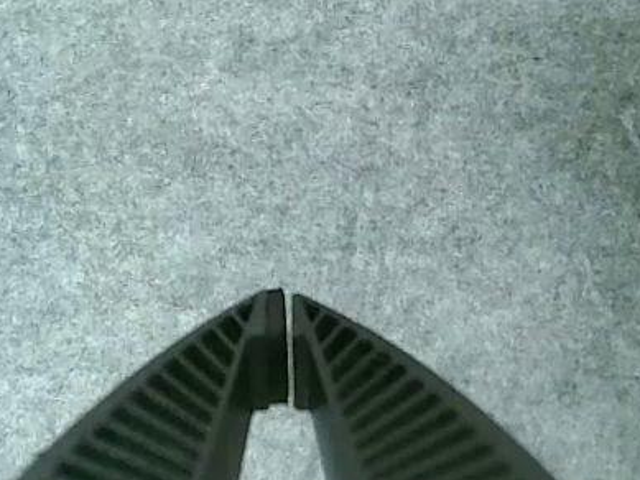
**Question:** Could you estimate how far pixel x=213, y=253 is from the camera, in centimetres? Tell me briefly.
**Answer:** Seen from the camera, pixel x=213, y=253 lies at a depth of 29.2 cm.

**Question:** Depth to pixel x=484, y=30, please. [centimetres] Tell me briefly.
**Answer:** From the viewpoint of this photo, pixel x=484, y=30 is 27.6 cm away.

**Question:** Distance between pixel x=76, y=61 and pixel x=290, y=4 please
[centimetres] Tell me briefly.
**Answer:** From pixel x=76, y=61 to pixel x=290, y=4 it is 8.9 cm.

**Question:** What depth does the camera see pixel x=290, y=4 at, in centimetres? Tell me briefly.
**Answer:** In camera coordinates, pixel x=290, y=4 has a depth of 28.5 cm.

